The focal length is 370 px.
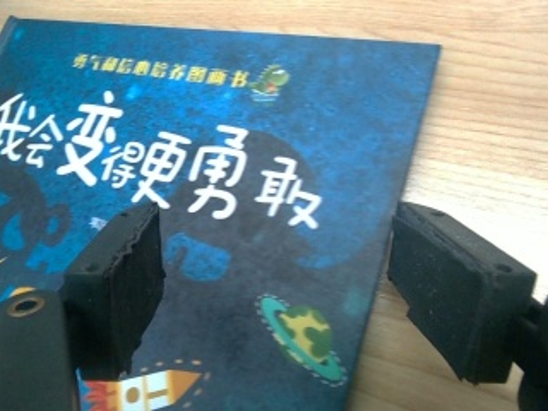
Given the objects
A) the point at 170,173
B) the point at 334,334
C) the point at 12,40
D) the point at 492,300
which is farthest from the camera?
the point at 12,40

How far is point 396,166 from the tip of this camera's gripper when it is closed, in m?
0.043

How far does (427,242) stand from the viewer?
0.081 m

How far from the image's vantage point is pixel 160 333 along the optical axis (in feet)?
0.345

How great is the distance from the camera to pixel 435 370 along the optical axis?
10.9 centimetres

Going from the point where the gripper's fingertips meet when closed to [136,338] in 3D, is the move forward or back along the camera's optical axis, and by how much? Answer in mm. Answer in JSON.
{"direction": "back", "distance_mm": 37}

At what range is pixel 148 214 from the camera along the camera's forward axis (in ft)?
0.293

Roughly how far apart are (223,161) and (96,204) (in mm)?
51

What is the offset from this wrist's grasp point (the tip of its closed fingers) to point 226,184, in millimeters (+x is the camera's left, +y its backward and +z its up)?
(16, -18, 16)

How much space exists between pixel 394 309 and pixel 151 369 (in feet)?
0.254

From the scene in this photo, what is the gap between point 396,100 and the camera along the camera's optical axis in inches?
4.96

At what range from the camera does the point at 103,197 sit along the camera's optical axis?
136 millimetres

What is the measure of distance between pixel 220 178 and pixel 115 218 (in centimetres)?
5.0

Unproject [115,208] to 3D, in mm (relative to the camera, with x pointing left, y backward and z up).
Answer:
(58, -131, -1)

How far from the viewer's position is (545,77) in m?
0.125

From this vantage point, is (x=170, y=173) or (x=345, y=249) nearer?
(x=345, y=249)

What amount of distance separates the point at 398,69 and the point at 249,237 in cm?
7.7

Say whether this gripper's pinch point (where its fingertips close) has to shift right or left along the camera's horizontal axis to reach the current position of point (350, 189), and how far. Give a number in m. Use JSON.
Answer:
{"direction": "right", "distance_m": 0.024}

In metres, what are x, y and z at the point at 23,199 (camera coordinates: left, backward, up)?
(0.109, -0.152, 0.003)

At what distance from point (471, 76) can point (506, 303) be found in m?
0.092

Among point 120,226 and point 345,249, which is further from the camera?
point 345,249

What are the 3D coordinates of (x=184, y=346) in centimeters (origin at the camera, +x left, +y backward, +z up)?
(2.5, -10.1, -3.9)

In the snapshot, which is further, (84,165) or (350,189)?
(84,165)

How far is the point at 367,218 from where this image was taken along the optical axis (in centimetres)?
10.4

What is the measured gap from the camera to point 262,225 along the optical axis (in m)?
0.117

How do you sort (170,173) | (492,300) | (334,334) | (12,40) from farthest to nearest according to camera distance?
(12,40) → (170,173) → (334,334) → (492,300)

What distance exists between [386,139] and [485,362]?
72mm
